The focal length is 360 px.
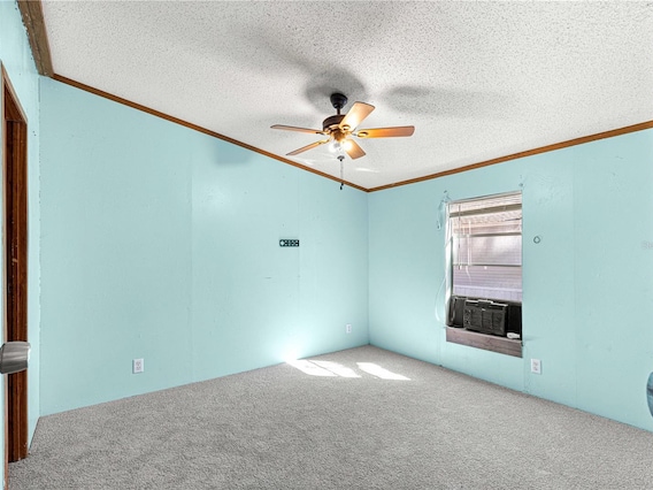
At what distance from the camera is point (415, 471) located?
2076 mm

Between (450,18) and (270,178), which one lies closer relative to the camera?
(450,18)

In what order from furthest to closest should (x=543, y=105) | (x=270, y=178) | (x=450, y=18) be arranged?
(x=270, y=178) → (x=543, y=105) → (x=450, y=18)

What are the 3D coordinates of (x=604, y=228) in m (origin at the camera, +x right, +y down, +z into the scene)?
(2.07, -0.12, 2.75)

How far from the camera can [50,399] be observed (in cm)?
264

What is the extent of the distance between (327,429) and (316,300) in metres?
1.94

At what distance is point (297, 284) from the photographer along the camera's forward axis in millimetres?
4186

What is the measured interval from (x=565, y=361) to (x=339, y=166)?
283 cm

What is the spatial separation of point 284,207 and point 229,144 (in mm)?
912

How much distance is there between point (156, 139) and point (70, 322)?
1.68m

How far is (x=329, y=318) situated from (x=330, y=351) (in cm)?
42

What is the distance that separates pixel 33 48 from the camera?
2.33 meters

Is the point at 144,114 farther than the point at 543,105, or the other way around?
the point at 144,114

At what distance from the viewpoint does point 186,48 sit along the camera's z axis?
224 centimetres

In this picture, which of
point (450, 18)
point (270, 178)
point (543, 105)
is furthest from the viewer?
point (270, 178)

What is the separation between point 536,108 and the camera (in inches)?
98.7

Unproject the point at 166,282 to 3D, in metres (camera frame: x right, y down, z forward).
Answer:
(-1.45, 0.34, 3.19)

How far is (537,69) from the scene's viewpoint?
6.84 feet

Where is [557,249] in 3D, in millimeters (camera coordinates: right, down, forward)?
(1891, 34, 3010)

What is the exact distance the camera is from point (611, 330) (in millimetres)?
2722

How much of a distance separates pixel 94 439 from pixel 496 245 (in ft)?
11.9

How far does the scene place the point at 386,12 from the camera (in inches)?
70.5

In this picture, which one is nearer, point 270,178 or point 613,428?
point 613,428
